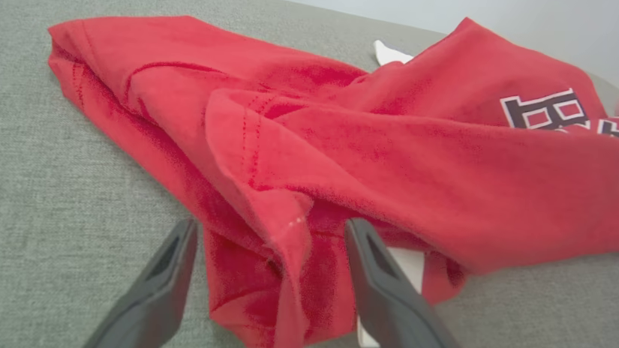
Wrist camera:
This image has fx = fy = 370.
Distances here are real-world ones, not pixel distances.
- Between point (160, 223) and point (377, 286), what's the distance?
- ~9.6 centimetres
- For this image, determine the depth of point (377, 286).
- ~8.2 centimetres
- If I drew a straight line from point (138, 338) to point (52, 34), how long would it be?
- ~18.0 centimetres
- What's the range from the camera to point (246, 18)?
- ~31.2 centimetres
